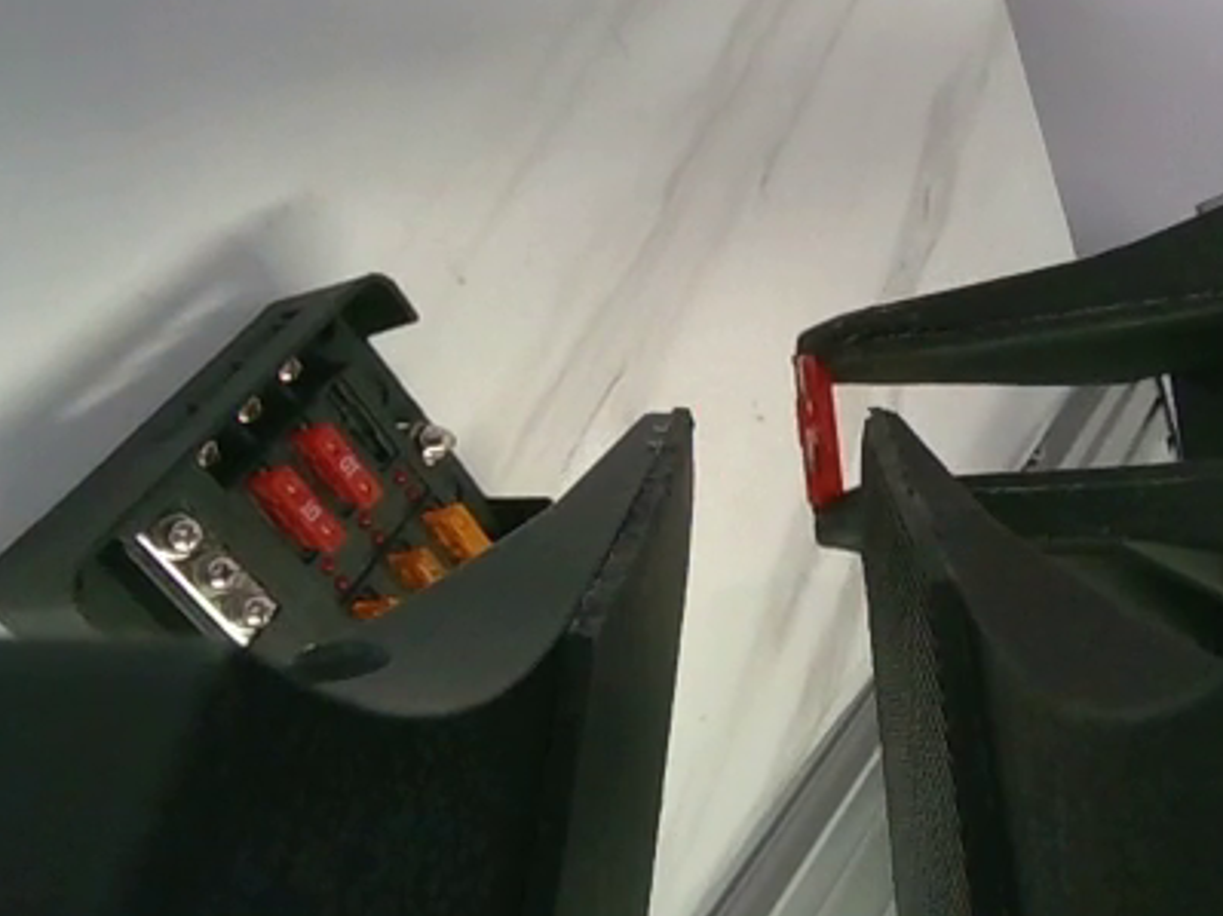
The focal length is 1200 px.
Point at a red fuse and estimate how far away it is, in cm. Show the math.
Position in the image: (280, 491)
Endpoints: (260, 473), (336, 549)
Size in pixels = sqrt((336 - 260)**2 + (549 - 473)**2) = 107 px
Real size ~ 2.0 cm
Distance from the camera = focal length * real size / size in pixels = 1200 * 2.0 / 107 = 22.4 cm
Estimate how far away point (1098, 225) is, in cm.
72.8
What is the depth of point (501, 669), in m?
0.071
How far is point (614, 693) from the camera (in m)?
0.085
